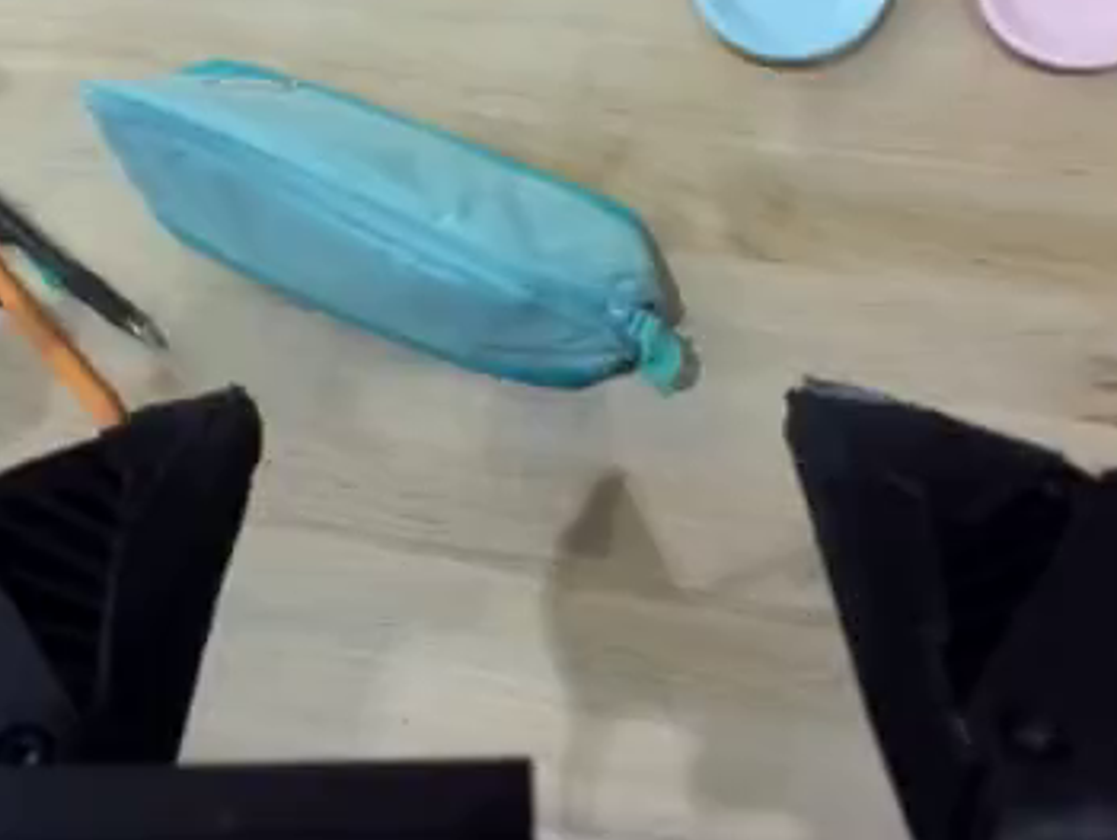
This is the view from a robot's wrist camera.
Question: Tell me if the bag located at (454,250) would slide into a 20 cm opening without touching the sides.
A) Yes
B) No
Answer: A

